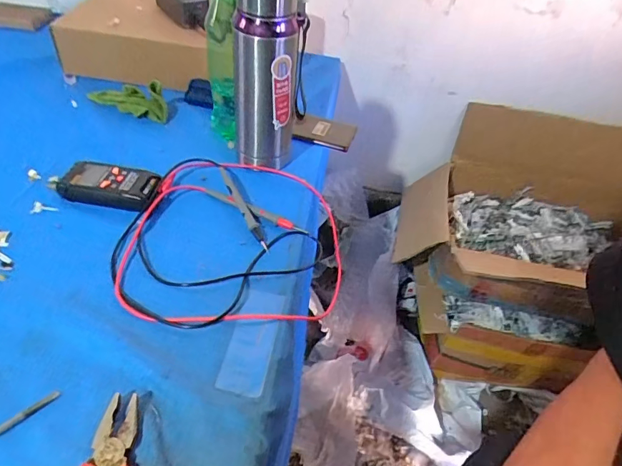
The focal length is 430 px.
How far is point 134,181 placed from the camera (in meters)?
0.52

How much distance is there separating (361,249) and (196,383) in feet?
2.49

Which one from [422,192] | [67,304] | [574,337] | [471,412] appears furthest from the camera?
[422,192]

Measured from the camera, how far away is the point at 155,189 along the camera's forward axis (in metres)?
0.54

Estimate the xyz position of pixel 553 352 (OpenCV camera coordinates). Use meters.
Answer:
(0.505, 0.250, 0.905)

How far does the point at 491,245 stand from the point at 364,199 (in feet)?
1.05

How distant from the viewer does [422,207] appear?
112.1cm

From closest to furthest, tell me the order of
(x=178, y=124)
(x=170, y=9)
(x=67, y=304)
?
(x=67, y=304) < (x=178, y=124) < (x=170, y=9)

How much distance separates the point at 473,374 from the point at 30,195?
0.96m

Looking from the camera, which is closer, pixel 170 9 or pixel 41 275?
pixel 41 275

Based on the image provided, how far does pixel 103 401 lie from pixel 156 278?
0.14m

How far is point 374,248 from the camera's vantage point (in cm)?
109.4

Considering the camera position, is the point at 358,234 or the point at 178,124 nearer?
the point at 178,124

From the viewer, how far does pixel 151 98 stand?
66.7cm

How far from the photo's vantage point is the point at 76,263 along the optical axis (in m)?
0.46

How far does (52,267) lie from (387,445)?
0.78 meters

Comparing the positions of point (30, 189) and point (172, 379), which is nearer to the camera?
point (172, 379)

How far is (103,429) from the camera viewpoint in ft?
1.10

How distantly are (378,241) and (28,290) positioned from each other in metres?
0.80

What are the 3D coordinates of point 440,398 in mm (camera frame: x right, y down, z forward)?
(316, 403, 1057)

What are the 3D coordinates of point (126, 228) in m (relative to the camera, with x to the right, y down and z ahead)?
(-0.211, -0.005, 0.497)

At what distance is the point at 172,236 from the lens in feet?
1.67

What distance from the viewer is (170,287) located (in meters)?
0.45
